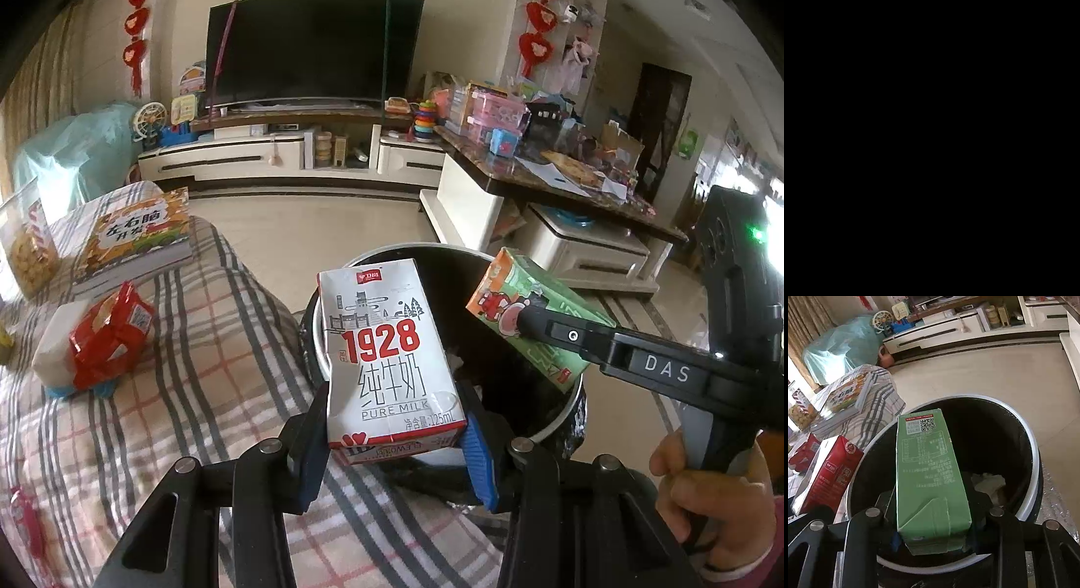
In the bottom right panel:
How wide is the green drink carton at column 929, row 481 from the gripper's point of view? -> 3.2 cm.
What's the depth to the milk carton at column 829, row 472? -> 14.8 cm.
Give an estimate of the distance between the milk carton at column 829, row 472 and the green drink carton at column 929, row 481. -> 10.6 cm.
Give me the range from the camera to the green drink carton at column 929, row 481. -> 9.1 cm.
